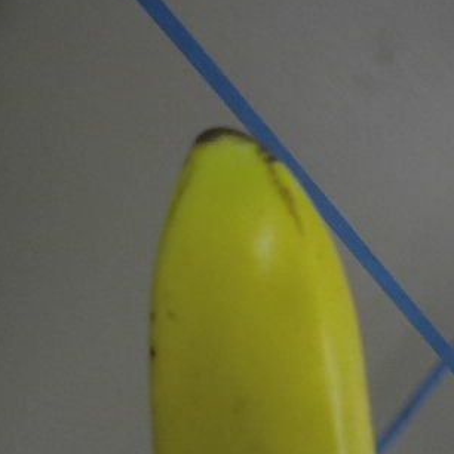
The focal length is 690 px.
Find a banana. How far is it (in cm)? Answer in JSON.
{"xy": [263, 439], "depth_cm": 14.4}
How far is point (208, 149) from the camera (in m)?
0.191
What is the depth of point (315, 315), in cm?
15.4
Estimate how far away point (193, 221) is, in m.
0.166
